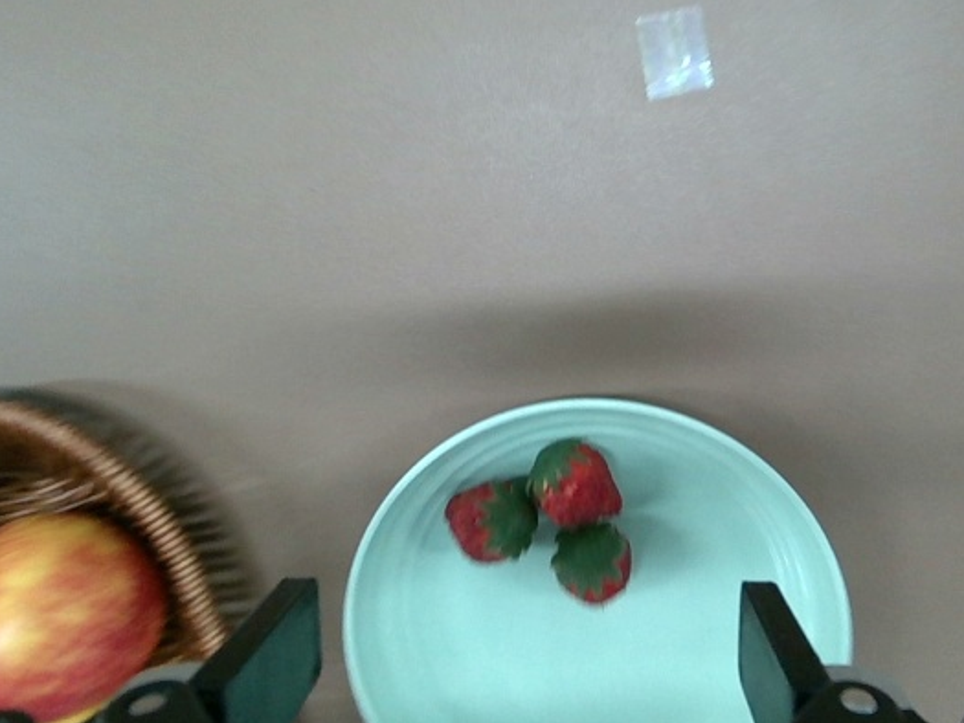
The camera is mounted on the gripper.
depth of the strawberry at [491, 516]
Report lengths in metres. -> Roughly 0.265 m from the viewpoint.
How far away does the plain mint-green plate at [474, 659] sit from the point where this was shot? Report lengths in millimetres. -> 303 mm from the camera.
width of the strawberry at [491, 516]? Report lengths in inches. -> About 1.2 in, judging by the image.
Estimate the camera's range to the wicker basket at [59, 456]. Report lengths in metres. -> I'd say 0.280 m.
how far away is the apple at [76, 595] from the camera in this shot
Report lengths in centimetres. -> Roughly 24.7 cm.
